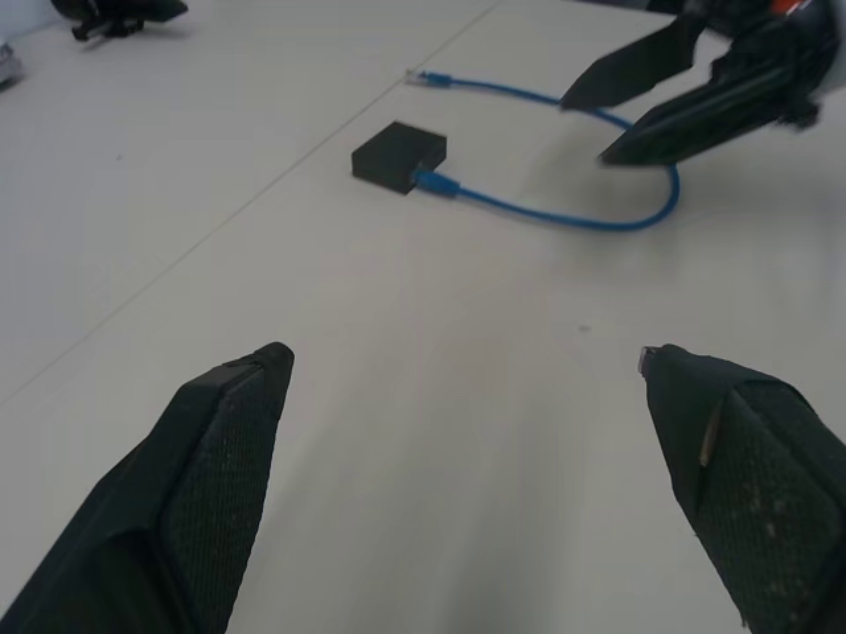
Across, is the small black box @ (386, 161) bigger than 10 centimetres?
No
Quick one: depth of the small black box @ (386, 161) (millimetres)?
333
